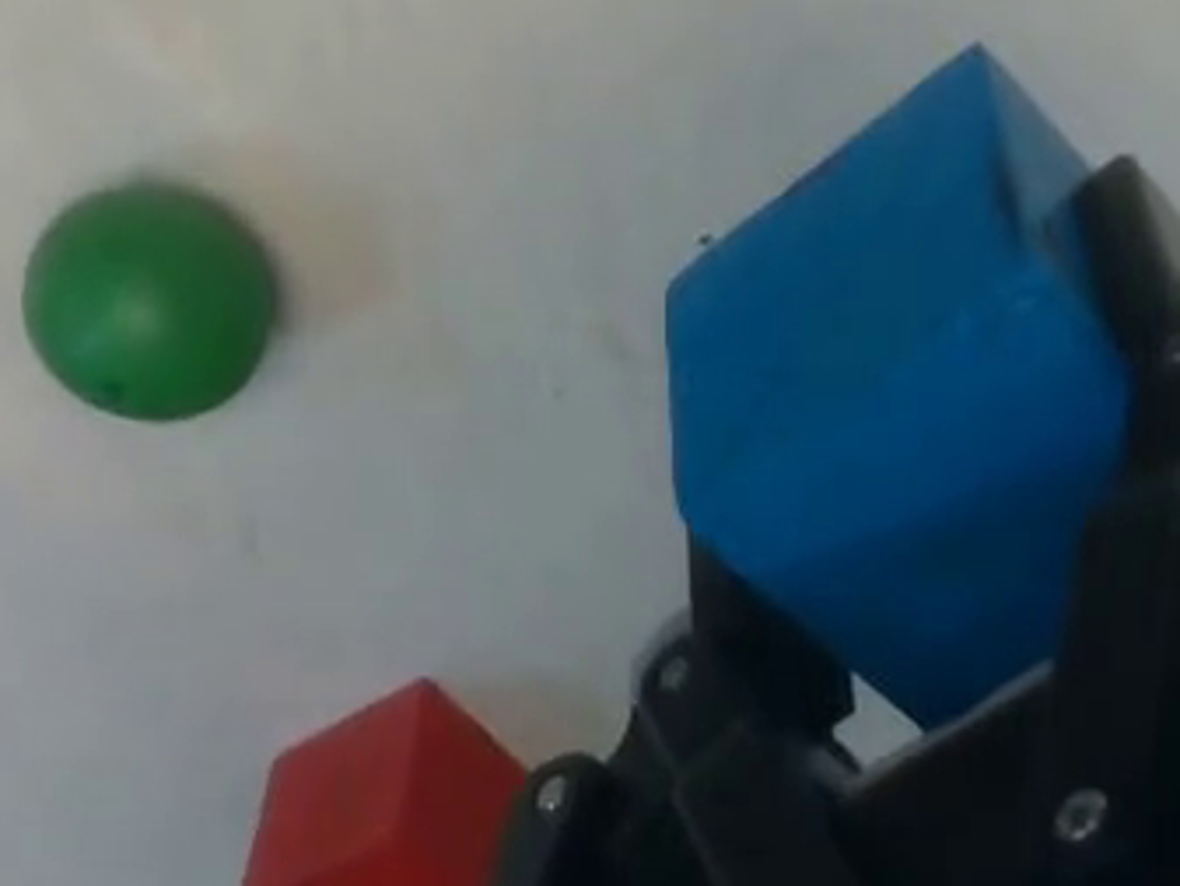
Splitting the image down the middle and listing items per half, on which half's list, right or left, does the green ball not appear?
right
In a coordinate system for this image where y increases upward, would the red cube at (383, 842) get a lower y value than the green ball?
yes
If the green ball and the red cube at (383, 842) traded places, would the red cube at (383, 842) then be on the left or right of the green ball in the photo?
left
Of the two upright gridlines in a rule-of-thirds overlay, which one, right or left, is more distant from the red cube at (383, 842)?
right
